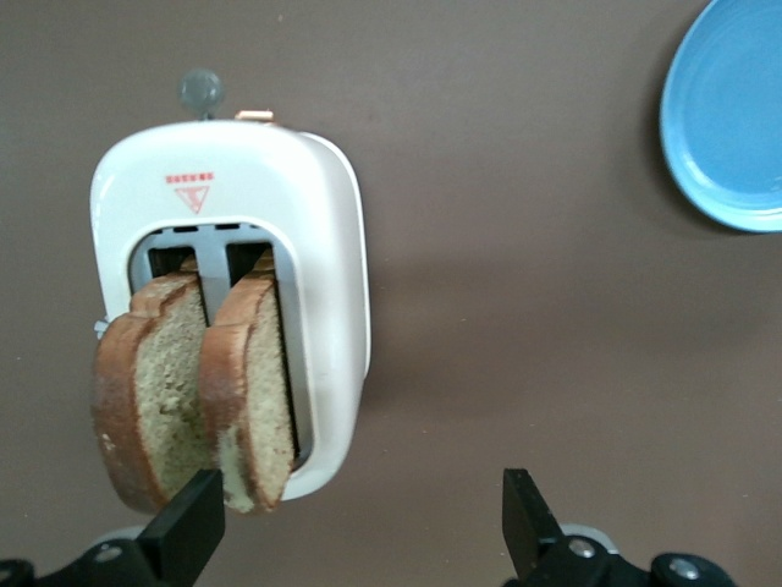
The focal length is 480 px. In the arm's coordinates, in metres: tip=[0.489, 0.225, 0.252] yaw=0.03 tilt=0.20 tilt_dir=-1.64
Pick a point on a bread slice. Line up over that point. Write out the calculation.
Bread slice: at (242, 379)
Where the gripper would land: (388, 284)
Error right in the image ≈ -0.051 m
Error up in the image ≈ 0.021 m (measured parallel to the ground, though from here the point appears below the landing spot)
Image right, in the arm's axes = (cos(yaw), sin(yaw)) = (cos(0.03), sin(0.03)) = (1.000, 0.030)
Image up, in the arm's axes = (-sin(yaw), cos(yaw)) = (-0.030, 1.000)
Move = error right · image right + error up · image up = -0.051 · (1.000, 0.030) + 0.021 · (-0.030, 1.000) = (-0.052, 0.019) m
Target = tip + move = (0.489, 0.225) + (-0.052, 0.019) = (0.437, 0.244) m
Distance to move = √((-0.052)² + 0.019²) = 0.055 m
Already lined up (within 0.02 m)? 0.055 ≥ 0.02, so no
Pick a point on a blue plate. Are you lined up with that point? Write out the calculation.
Blue plate: at (721, 115)
Where the gripper would land: (388, 284)
Error right in the image ≈ 0.268 m
Error up in the image ≈ 0.133 m
Image right, in the arm's axes = (cos(yaw), sin(yaw)) = (cos(0.03), sin(0.03)) = (1.000, 0.030)
Image up, in the arm's axes = (-sin(yaw), cos(yaw)) = (-0.030, 1.000)
Move = error right · image right + error up · image up = 0.268 · (1.000, 0.030) + 0.133 · (-0.030, 1.000) = (0.264, 0.141) m
Target = tip + move = (0.489, 0.225) + (0.264, 0.141) = (0.753, 0.366) m
Distance to move = √(0.264² + 0.141²) = 0.299 m
Lined up (within 0.02 m)? 0.299 ≥ 0.02, so no
